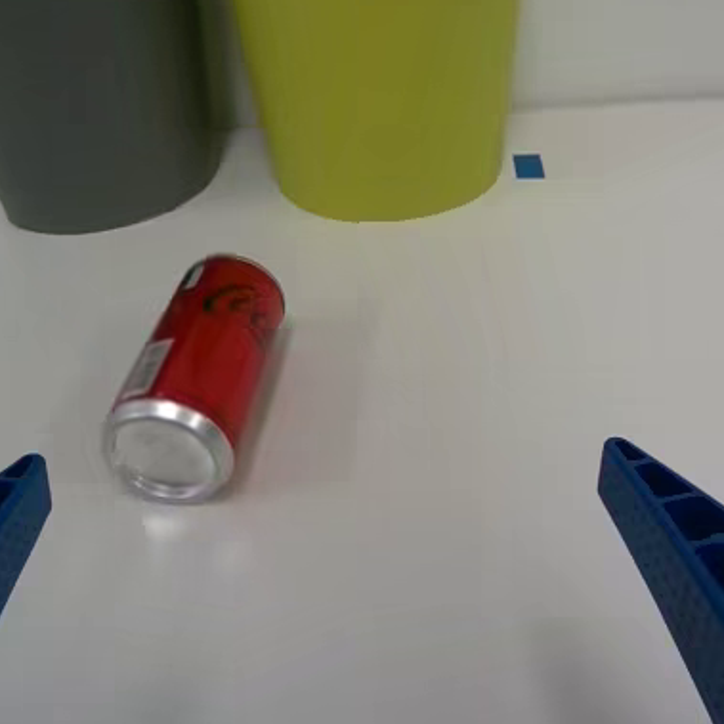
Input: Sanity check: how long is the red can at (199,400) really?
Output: ~113 mm
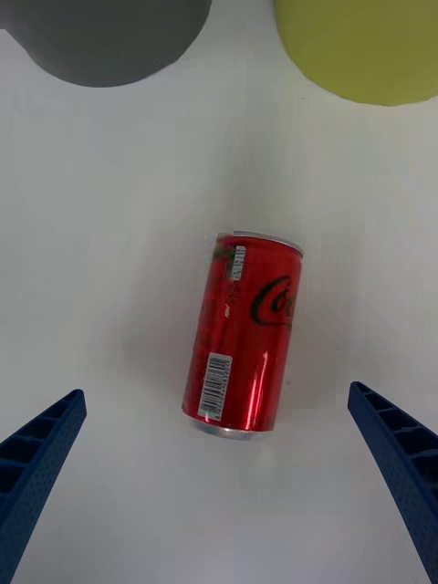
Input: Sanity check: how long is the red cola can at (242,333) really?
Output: ~105 mm
